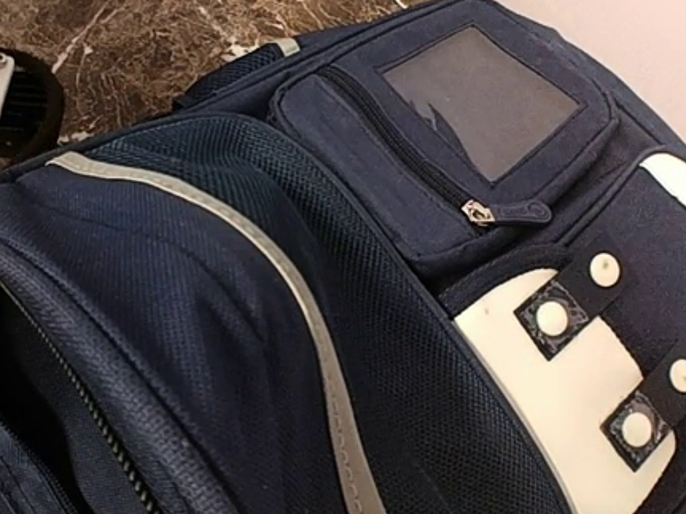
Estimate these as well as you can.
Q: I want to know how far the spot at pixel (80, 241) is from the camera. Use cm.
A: 10.6
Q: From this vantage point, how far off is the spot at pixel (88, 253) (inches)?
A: 4.0
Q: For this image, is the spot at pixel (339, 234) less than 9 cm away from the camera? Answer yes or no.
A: no
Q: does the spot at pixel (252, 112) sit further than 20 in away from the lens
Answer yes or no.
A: no
